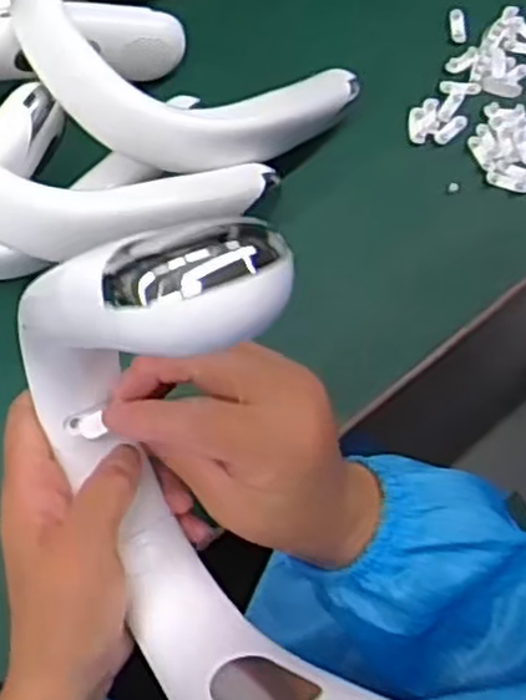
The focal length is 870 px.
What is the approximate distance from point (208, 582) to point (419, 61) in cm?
44.1

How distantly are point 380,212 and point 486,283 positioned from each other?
0.306 ft

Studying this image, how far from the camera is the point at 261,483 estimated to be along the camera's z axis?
0.375 metres

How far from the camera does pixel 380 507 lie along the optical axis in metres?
0.422

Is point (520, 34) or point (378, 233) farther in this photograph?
point (520, 34)

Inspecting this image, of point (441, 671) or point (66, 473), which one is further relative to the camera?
point (441, 671)

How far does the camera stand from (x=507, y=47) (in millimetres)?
671

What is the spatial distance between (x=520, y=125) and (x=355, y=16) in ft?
0.494

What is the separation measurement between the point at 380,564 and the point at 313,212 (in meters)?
0.282

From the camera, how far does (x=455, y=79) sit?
661mm

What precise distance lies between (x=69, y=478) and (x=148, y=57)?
0.328 metres

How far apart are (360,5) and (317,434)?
0.439 meters

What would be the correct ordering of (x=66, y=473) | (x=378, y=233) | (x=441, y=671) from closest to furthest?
(x=66, y=473) < (x=441, y=671) < (x=378, y=233)

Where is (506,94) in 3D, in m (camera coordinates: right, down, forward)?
(0.180, -0.193, 0.660)

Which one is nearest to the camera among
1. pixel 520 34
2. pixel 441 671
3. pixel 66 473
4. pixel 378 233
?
pixel 66 473

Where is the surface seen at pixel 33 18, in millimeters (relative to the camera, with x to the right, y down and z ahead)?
(-138, -201, 493)

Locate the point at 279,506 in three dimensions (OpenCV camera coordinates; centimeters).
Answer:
(0.5, 6.4, 38.0)

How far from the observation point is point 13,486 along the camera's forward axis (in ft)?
1.214

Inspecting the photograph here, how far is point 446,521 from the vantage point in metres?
0.411

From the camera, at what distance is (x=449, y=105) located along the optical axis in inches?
25.68

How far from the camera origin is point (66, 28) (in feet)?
1.611

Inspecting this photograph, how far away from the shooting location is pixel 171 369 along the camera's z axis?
14.55 inches
